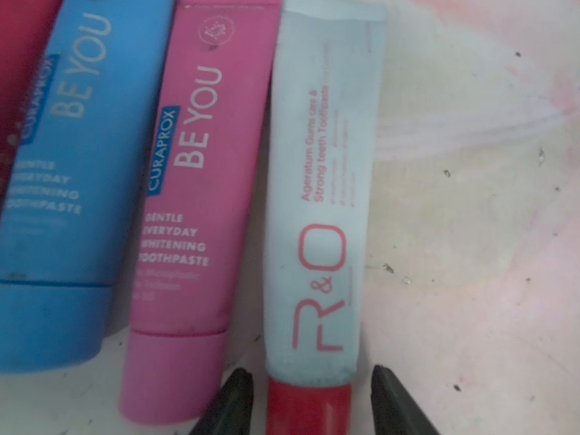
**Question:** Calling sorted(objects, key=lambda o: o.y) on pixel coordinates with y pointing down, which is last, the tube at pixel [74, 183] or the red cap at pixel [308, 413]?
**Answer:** the red cap

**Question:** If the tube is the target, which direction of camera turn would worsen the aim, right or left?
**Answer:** right

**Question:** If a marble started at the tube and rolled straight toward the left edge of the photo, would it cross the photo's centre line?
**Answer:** no

